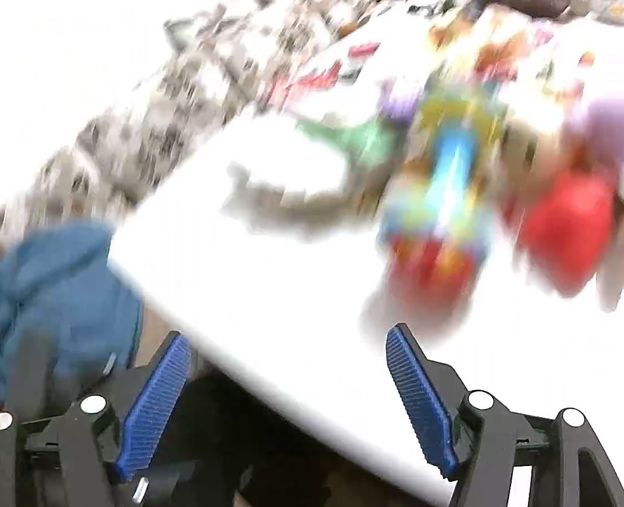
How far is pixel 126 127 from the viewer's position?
3.940ft

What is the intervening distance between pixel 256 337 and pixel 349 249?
9.3 centimetres

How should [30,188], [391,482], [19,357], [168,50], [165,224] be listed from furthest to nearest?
[168,50] > [30,188] > [165,224] > [19,357] > [391,482]

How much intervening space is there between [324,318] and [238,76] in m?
1.622

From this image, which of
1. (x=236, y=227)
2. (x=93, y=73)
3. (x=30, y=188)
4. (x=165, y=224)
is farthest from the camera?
(x=93, y=73)

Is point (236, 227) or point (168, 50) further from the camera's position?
point (168, 50)

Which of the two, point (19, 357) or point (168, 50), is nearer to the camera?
point (19, 357)

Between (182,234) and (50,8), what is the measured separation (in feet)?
5.169

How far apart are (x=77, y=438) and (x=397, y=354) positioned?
0.307ft

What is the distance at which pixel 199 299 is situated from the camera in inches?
11.07

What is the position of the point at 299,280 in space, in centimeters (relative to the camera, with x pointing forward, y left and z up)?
(25.4, 0.9, -2.0)

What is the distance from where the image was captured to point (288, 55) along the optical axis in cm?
169.1

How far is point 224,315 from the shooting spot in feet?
0.842

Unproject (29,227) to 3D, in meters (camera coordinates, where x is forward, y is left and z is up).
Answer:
(0.982, 1.068, 0.094)

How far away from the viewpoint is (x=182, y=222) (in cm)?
38.6

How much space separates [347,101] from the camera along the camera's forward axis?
0.325 m

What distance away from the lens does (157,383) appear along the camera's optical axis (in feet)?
0.269

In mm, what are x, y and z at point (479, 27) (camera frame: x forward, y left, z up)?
(304, -202, 260)

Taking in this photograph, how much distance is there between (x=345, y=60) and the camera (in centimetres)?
53.8

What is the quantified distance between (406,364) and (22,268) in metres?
1.144

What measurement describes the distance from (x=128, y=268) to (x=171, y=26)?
62.64 inches

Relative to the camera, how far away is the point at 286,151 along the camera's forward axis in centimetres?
29.6

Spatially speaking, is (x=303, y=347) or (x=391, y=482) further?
(x=303, y=347)
